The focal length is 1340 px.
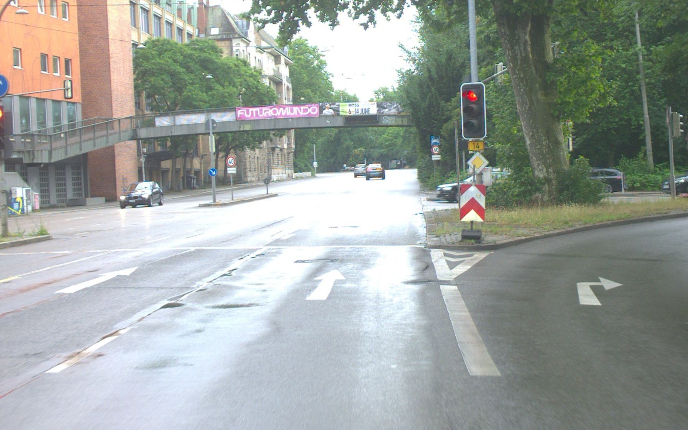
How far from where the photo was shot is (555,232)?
3043 cm

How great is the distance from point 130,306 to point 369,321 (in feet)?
11.4

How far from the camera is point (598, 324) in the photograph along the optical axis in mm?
14106

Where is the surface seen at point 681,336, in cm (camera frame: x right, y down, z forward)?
(332, 118, 1319)

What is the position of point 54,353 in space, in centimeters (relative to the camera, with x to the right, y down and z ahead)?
(-250, 119, 1160)

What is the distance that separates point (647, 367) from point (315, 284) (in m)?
8.00

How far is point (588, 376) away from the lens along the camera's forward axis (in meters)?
10.4

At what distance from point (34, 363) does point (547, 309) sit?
22.6 feet

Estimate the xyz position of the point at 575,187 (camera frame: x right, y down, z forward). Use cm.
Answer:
(766, -90, 4435)

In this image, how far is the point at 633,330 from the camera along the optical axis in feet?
44.5

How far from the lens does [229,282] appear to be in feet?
60.6

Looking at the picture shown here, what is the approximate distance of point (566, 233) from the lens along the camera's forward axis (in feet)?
102

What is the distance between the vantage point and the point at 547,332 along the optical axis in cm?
1328

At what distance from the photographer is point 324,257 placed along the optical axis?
23.7 meters

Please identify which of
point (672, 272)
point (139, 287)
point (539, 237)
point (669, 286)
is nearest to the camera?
point (139, 287)

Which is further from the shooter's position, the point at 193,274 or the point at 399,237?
the point at 399,237

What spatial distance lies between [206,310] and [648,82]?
6208 cm

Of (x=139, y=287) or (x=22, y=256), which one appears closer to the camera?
(x=139, y=287)

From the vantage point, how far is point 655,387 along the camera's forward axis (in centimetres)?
975

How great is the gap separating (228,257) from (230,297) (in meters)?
7.33

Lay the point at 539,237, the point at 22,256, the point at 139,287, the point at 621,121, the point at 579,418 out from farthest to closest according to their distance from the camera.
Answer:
the point at 621,121
the point at 539,237
the point at 22,256
the point at 139,287
the point at 579,418

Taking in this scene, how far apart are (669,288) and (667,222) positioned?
18425 millimetres

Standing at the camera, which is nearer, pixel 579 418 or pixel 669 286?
pixel 579 418
